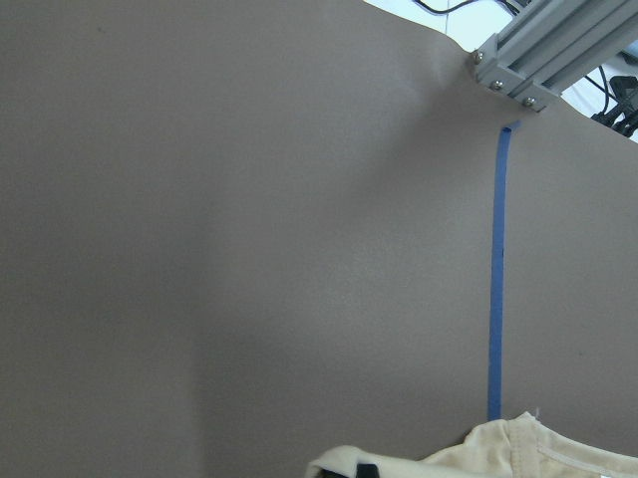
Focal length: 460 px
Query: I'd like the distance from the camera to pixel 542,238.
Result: The distance from the camera to pixel 542,238 is 33.9 centimetres.
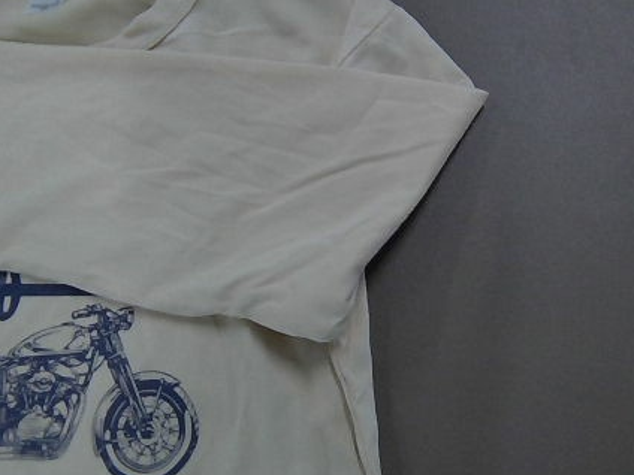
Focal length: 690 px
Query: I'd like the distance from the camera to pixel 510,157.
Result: The distance from the camera to pixel 510,157 is 35.4 centimetres.
